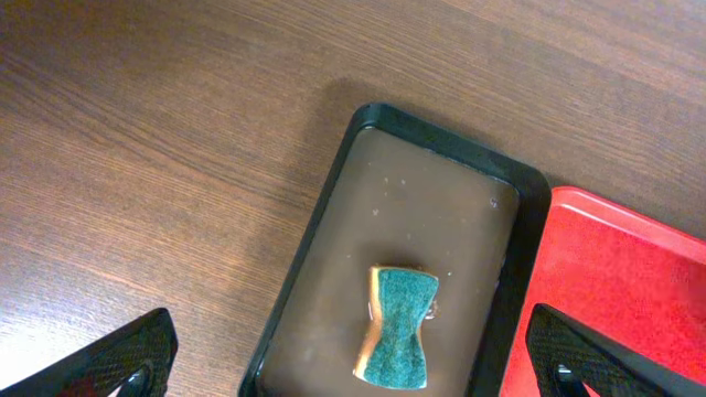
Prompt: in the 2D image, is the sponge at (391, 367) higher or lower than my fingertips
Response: lower

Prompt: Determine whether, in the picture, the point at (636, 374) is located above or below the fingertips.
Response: below

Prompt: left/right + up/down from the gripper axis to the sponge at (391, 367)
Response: right: 29mm / down: 167mm

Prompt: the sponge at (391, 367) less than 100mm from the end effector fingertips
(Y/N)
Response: N

